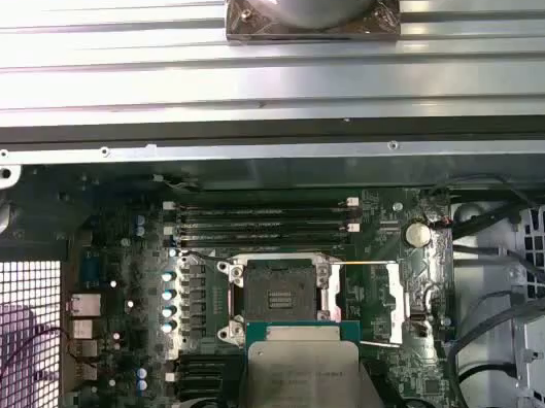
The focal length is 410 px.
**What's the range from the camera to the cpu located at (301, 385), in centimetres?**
about 15.4 centimetres

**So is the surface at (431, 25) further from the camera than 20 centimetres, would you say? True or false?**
true

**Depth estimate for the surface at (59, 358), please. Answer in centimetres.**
about 29.8 centimetres

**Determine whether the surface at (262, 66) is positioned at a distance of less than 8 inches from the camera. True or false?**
false

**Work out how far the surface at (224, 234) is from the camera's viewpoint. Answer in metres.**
about 0.338 metres

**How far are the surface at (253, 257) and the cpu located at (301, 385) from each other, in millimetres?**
about 185 millimetres

